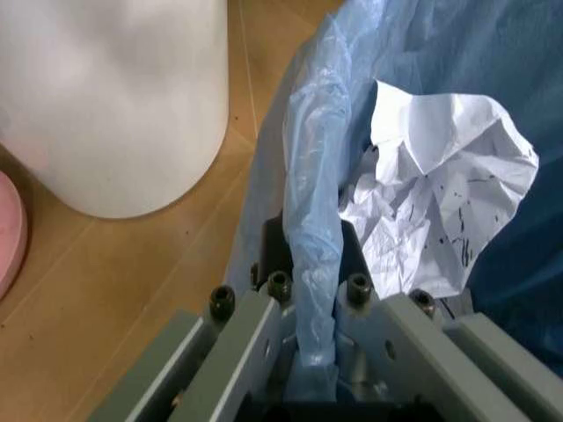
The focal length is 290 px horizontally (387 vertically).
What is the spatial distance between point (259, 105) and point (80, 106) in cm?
32.1

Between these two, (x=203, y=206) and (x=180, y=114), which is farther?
(x=203, y=206)

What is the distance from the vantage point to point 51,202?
0.437m

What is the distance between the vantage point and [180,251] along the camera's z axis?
0.439m

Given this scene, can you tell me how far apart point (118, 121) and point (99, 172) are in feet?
0.265

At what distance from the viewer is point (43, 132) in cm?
29.6

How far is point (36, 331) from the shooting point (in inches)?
15.00

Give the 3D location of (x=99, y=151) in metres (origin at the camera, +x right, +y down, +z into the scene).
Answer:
(-0.204, -0.051, 0.322)

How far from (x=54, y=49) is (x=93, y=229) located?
0.259 meters

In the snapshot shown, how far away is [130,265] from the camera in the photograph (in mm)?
423

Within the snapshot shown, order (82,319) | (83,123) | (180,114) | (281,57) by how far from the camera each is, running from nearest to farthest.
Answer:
(83,123) < (180,114) < (82,319) < (281,57)

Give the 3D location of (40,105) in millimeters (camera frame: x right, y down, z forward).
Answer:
(-225, -75, 266)

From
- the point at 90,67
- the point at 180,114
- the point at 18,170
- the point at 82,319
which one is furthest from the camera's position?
the point at 18,170

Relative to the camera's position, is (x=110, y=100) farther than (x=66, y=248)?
No

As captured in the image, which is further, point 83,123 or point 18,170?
point 18,170

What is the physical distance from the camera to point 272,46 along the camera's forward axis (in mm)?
598

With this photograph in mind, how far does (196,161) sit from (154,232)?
108 millimetres

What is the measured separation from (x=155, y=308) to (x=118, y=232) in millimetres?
109

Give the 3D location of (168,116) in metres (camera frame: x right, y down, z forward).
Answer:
(-0.129, -0.083, 0.330)

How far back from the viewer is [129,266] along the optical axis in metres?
0.422

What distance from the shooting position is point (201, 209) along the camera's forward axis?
46.4cm

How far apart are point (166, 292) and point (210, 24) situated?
28.0cm

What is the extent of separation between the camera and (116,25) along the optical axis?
0.231 metres
